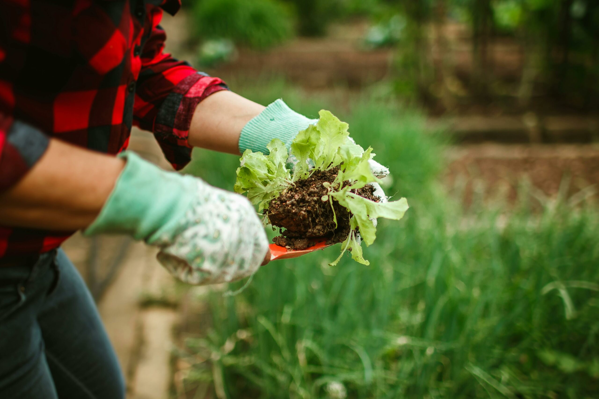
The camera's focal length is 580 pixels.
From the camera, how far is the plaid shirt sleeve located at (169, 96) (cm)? The photo places the plaid shirt sleeve located at (169, 96) at a depth of 74.6 cm.
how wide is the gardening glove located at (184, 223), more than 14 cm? no
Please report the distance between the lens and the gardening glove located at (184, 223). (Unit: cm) The estimated depth of the gardening glove located at (184, 223) from the camera is 54.6 cm.
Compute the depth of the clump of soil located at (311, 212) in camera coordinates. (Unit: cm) In camera coordinates, the clump of soil located at (311, 212) has a depth of 72.6 cm.
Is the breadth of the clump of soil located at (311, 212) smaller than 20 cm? yes
